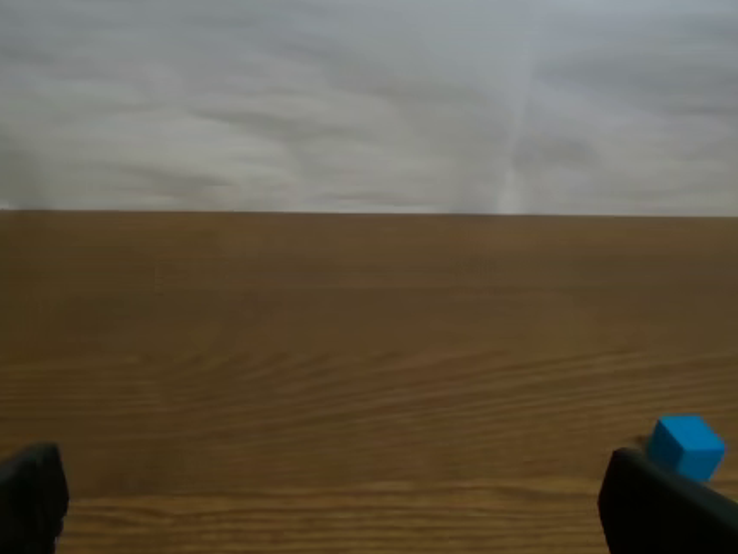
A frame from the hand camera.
[request] Depth estimate for pixel (105, 341), please. I need it in centimeters.
[reply] 40.3
[request] How far is pixel (205, 449) from where the picture was taken (centimeters)?
[reply] 32.3
[request] Need depth of pixel (210, 494) from the camera. I need it in centimeters.
[reply] 29.5
[request] the depth at pixel (86, 468) (centimeters)?
[reply] 30.1
[request] From the camera, how far is pixel (267, 369) (centimeters)?
[reply] 39.4
[request] What's the depth to pixel (319, 453) (centimeters)?
[reply] 32.9
